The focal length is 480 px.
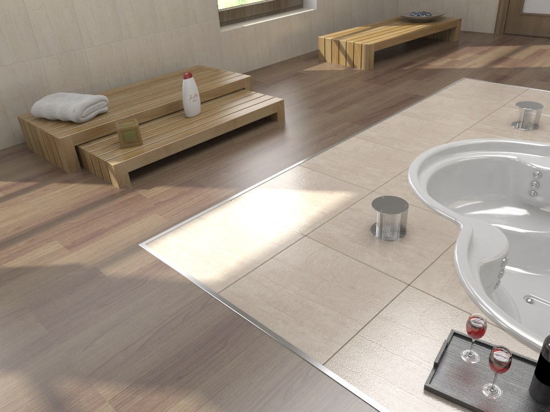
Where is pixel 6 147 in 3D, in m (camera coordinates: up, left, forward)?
(0.39, 1.77, 3.14)

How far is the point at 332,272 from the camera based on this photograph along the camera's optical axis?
1.82 metres

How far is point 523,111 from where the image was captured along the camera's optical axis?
112 inches

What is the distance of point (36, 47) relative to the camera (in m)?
3.07

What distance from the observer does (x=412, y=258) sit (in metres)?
1.86

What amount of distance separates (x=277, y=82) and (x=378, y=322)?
2.87 metres

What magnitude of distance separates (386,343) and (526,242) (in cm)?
159

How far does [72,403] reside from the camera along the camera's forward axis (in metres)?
1.38

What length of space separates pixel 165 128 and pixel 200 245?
112 centimetres

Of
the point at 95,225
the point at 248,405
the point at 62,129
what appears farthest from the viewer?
the point at 62,129

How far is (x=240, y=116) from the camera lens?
2985mm

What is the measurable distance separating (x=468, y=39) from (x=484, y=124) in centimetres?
243

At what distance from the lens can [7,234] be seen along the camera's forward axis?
2204mm

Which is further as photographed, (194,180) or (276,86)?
(276,86)

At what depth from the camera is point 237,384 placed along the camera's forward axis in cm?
140

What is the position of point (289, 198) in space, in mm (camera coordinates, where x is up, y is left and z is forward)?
(38, -72, 2331)

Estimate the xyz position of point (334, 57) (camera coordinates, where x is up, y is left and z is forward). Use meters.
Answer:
(1.39, -0.56, 4.46)

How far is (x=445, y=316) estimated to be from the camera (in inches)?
62.2

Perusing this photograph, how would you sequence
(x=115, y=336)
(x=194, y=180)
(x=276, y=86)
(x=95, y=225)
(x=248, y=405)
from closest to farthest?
(x=248, y=405) < (x=115, y=336) < (x=95, y=225) < (x=194, y=180) < (x=276, y=86)

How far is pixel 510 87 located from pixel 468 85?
29 centimetres

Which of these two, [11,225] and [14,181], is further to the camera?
[14,181]

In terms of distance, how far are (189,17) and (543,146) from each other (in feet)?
8.94
